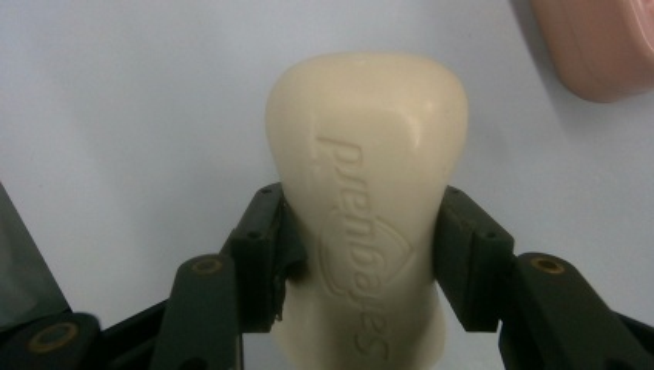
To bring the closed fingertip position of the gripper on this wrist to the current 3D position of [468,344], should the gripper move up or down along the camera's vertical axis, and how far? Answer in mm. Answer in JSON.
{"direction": "down", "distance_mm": 60}

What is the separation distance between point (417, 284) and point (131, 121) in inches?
4.94

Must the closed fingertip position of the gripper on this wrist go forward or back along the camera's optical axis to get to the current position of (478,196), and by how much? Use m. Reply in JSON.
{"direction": "forward", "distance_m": 0.026}

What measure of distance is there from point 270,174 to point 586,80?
124 millimetres

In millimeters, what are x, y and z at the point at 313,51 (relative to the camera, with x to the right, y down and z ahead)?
(-5, -53, 133)

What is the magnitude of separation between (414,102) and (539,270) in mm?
43

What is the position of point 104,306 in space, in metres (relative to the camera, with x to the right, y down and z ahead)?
(-0.097, 0.053, 0.145)

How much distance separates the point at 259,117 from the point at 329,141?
6.7 cm

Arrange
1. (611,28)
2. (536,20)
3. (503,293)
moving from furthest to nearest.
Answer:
(536,20) → (611,28) → (503,293)

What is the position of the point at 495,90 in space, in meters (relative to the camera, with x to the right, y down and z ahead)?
(0.068, -0.038, 0.134)

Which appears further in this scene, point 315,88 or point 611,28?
point 611,28

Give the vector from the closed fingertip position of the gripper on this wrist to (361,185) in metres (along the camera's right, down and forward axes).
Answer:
(-0.001, -0.006, -0.034)

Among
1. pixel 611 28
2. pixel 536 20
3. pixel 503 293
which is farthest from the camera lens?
pixel 536 20

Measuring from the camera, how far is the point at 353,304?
8.3 cm

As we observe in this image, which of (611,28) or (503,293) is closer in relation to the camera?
(503,293)

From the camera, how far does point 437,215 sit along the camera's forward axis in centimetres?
8.7

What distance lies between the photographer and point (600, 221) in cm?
13.9

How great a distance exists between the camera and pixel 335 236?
0.266 feet

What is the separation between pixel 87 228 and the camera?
141 millimetres

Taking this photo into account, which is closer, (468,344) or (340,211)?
(340,211)

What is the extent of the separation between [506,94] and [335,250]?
0.102m

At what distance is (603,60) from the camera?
0.112 meters

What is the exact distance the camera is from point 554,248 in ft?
0.462

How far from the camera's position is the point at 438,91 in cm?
7.9

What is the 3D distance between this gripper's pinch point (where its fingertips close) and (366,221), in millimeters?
33

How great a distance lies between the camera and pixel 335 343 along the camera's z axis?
86 millimetres
